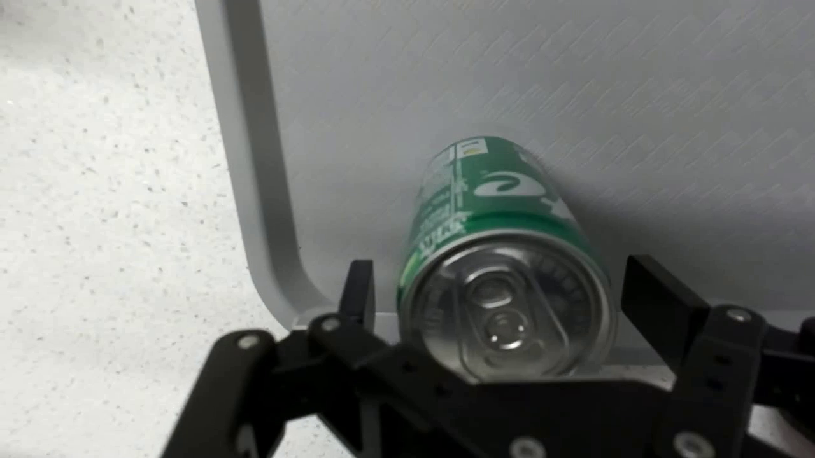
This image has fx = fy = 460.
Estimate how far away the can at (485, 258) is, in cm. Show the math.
True span ≈ 4.7 cm
Edges: (405, 261), (595, 255)
Span in the image = √((595 - 405)² + (261 - 255)²) = 190 px
Distance from the camera = focal length · true span / span in the image = 460 · 4.7 / 190 = 11.4 cm
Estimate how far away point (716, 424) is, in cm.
7.2
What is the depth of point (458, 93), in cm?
19.7
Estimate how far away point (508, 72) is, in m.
0.193
